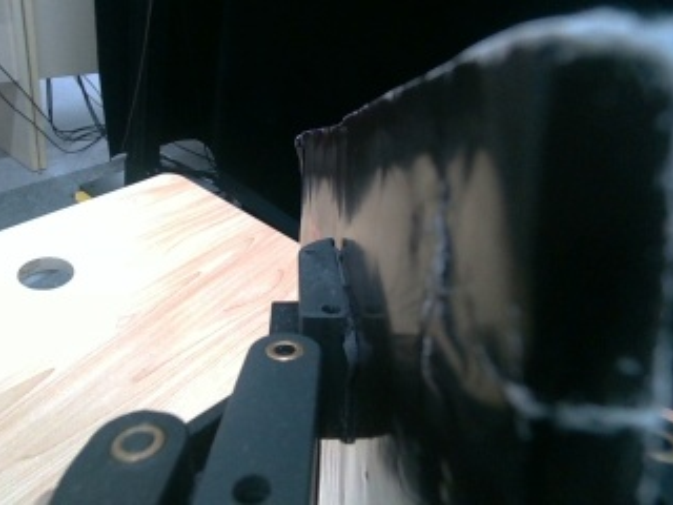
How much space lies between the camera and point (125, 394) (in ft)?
1.15

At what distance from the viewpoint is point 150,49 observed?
1.28 meters

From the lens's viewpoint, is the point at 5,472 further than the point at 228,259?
No

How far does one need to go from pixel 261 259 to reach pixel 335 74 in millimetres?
897

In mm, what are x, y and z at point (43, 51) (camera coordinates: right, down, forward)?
(-923, -632, 1354)

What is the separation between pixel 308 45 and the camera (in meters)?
1.28

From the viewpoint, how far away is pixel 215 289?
18.67 inches

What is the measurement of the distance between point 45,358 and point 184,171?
1448 mm

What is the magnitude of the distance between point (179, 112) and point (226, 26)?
1.068ft

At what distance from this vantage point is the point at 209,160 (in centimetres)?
167.8

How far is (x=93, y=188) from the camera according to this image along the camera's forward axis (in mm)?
1526

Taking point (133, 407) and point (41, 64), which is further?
point (41, 64)

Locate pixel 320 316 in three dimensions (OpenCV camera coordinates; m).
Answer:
(-0.003, 0.012, 0.087)

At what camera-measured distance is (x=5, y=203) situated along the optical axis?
4.392 feet

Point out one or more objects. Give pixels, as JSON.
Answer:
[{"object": "dark magazine page", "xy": [505, 243]}]

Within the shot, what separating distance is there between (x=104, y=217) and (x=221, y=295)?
18.1 cm

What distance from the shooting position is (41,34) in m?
1.32

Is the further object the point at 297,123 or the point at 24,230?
the point at 297,123
